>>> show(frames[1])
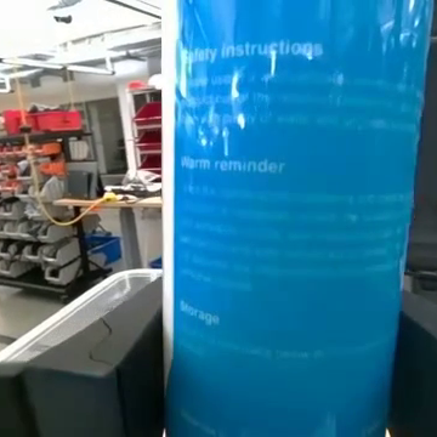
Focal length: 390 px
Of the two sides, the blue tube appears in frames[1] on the right.
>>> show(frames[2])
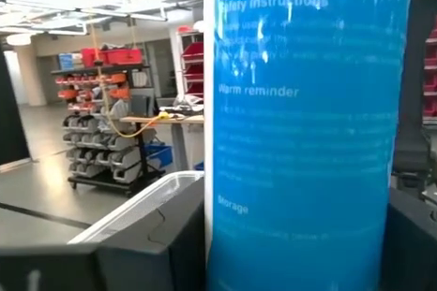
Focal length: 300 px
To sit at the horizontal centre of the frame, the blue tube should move left.
